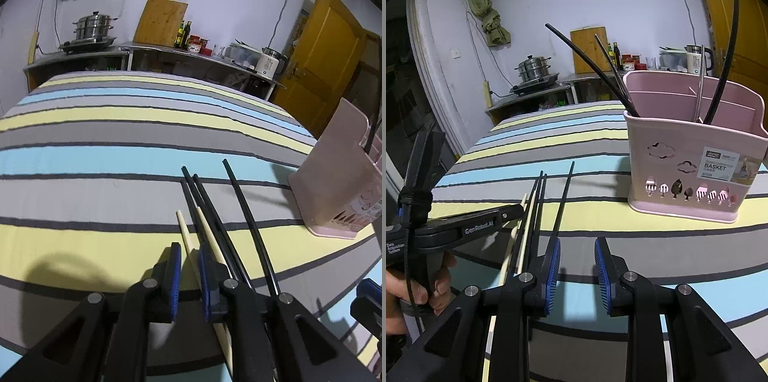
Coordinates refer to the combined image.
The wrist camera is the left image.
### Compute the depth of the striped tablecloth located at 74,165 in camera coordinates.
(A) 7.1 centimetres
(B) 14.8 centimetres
(B)

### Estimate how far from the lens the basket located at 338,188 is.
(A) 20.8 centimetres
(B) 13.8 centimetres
(B)

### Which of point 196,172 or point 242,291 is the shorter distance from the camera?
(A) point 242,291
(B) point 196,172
(A)

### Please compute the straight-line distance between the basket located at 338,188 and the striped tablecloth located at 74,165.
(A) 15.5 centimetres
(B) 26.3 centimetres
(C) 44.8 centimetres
(B)

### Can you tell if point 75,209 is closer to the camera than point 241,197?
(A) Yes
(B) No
(A)

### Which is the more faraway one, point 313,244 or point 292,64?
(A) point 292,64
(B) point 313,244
(A)

